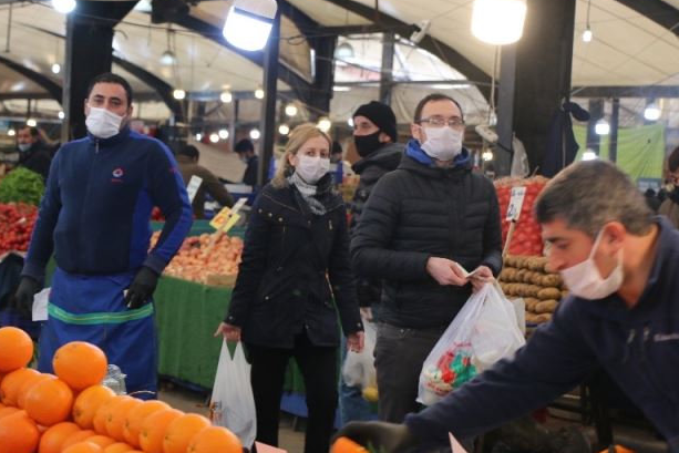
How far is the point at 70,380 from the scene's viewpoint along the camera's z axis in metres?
3.24

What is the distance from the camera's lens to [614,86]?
21139 millimetres

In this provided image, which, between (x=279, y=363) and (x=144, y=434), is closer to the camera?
(x=144, y=434)

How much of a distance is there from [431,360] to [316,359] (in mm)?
917

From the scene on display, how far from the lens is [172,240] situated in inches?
202

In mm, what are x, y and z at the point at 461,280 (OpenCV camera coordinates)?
(503, 224, 4549)

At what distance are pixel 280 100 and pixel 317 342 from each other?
22.5 meters

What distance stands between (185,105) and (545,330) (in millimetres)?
29965

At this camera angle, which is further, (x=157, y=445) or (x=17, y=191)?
(x=17, y=191)

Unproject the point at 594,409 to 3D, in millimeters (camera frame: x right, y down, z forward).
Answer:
(1542, 1106, 6710)

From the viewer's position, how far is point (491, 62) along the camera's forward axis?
21578 millimetres

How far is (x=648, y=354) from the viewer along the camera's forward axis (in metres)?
2.50

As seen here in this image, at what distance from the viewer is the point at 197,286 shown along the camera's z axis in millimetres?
8059

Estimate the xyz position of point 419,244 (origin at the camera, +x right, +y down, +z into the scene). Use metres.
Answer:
(0.34, 0.08, 4.76)

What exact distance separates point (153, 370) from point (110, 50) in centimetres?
793

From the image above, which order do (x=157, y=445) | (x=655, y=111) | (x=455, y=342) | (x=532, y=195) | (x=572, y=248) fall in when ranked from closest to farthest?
1. (x=572, y=248)
2. (x=157, y=445)
3. (x=455, y=342)
4. (x=532, y=195)
5. (x=655, y=111)

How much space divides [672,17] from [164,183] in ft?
44.3

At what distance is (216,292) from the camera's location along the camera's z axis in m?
7.79

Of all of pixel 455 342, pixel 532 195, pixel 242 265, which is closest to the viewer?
pixel 455 342

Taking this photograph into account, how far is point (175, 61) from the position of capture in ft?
90.4

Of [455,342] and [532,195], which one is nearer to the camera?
[455,342]

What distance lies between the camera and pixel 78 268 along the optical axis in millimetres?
4940

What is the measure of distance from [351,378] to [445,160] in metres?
1.95
